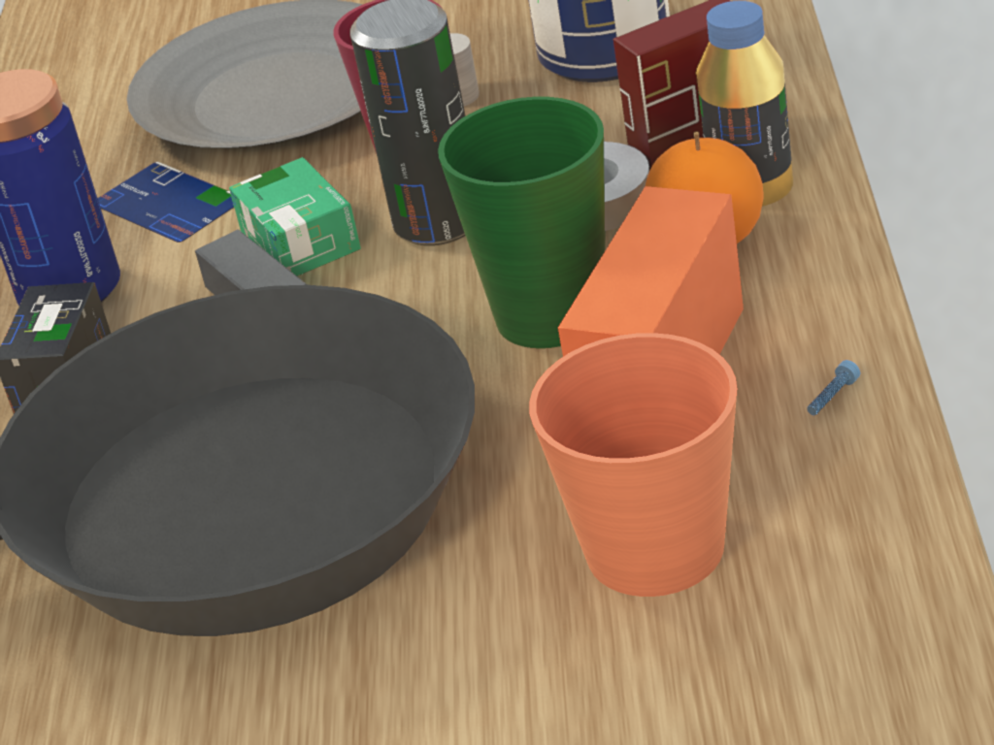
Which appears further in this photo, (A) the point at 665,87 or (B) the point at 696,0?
(B) the point at 696,0

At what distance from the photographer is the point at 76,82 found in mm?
1459

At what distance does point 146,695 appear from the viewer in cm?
97.6

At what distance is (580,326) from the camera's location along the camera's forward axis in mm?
1024

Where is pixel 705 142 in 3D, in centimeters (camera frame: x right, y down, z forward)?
(11.2, -12.4, 116.5)

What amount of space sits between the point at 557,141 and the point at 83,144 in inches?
15.46

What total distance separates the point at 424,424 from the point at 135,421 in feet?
0.516

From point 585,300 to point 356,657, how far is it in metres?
0.205

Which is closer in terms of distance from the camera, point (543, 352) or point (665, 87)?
point (543, 352)

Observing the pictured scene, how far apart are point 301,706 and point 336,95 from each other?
1.757 ft

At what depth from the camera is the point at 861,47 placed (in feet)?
9.591

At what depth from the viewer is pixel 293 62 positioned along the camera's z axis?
142.5cm

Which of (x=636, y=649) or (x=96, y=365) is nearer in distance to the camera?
(x=636, y=649)

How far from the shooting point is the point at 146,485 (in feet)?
3.580

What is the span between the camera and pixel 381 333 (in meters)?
1.118

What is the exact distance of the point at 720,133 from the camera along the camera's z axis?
119.0cm

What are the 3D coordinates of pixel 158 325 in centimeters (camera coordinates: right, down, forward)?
(-17.8, -2.5, 113.8)
